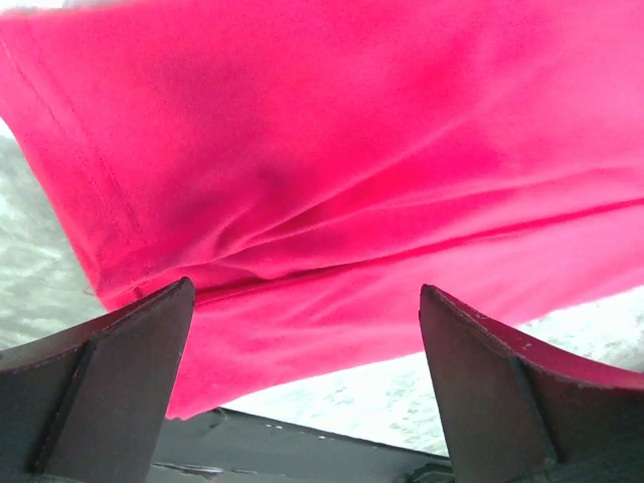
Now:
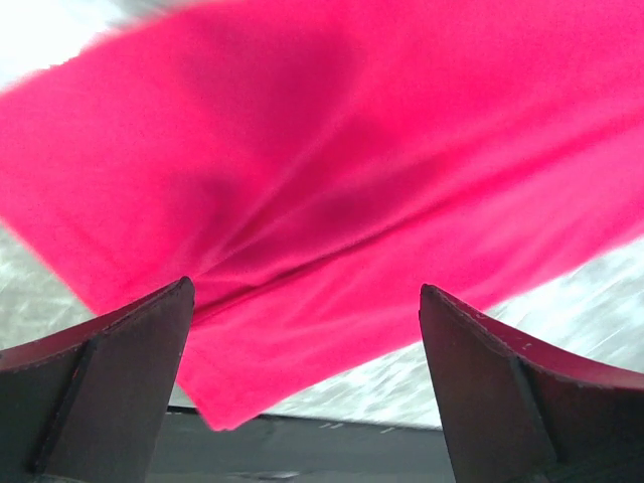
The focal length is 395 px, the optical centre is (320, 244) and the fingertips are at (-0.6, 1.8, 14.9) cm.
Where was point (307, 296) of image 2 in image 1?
[311, 299]
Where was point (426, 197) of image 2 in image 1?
[445, 232]
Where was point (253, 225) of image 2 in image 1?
[293, 221]
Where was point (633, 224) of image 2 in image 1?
[594, 289]
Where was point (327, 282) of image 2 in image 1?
[333, 290]
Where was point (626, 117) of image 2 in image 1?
[623, 201]
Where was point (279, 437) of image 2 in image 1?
[219, 431]
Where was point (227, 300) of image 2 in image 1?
[235, 288]
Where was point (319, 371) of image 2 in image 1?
[291, 373]
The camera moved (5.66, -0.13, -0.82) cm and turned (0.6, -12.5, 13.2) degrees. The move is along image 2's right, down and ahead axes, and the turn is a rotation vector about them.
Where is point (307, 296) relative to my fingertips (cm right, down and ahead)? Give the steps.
Match in image 1: (311, 299)
Lens distortion: small
With the camera's turn undone = (311, 299) rotated by (-0.6, 12.5, -13.2) degrees = (411, 295)
Parallax in x = 411 - 307 = 104 px
Pixels from centre = 411 - 320 = 91 px
Depth = (focal length * move right - pixels from centre * move ahead) / parallax = (395 * 5.66 - 91 * (-0.82)) / 104 = (2235.7 - (-74.62)) / 104 = 2310.32 / 104 = 22.2 cm
Right of the camera = (x - centre x) * depth / focal length = (307 - 320) * 22.2 / 395 = -0.7 cm
Down from the camera = (y - centre y) * depth / focal length = (296 - 244) * 22.2 / 395 = 2.9 cm
From the fingertips = (right, down, depth) - fingertips = (-0.7, 2.9, 22.2) - (-0.6, 1.8, 14.9) = (-0.1, 1.1, 7.3) cm
Between the fingers? no
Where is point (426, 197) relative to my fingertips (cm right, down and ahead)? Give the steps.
Match in image 1: (445, 232)
Lens distortion: small
With the camera's turn undone = (445, 232) rotated by (-0.6, 12.5, -13.2) degrees = (541, 194)
Parallax in x = 541 - 426 = 115 px
Pixels from centre = 541 - 320 = 221 px
Depth = (focal length * move right - pixels from centre * move ahead) / parallax = (395 * 5.66 - 221 * (-0.82)) / 115 = (2235.7 - (-181.22)) / 115 = 2416.92 / 115 = 21.0 cm
Right of the camera = (x - centre x) * depth / focal length = (426 - 320) * 21.0 / 395 = 5.6 cm
Down from the camera = (y - centre y) * depth / focal length = (197 - 244) * 21.0 / 395 = -2.5 cm
From the fingertips = (right, down, depth) - fingertips = (5.6, -2.5, 21.0) - (-0.6, 1.8, 14.9) = (6.2, -4.3, 6.1) cm
Between the fingers? no
